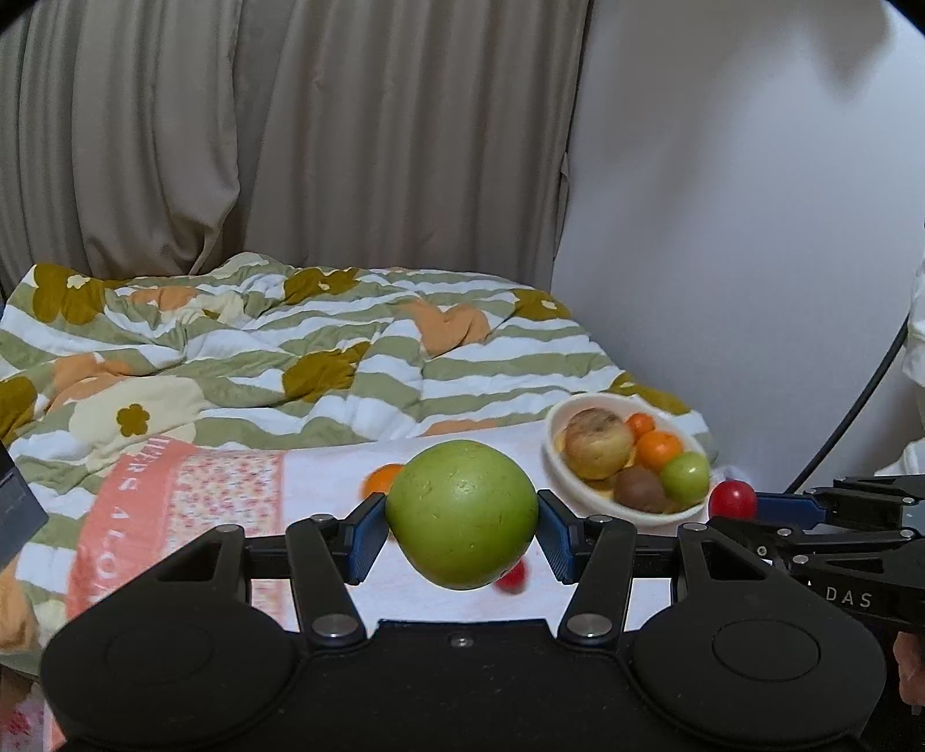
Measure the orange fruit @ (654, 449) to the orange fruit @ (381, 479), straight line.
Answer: Straight-line distance, the orange fruit @ (654, 449) to the orange fruit @ (381, 479): 28.4 centimetres.
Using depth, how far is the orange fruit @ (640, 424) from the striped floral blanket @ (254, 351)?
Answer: The orange fruit @ (640, 424) and the striped floral blanket @ (254, 351) sit about 73.9 centimetres from each other.
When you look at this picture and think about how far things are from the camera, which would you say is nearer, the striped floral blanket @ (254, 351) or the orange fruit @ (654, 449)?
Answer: Of the striped floral blanket @ (254, 351) and the orange fruit @ (654, 449), the lower depth value goes to the orange fruit.
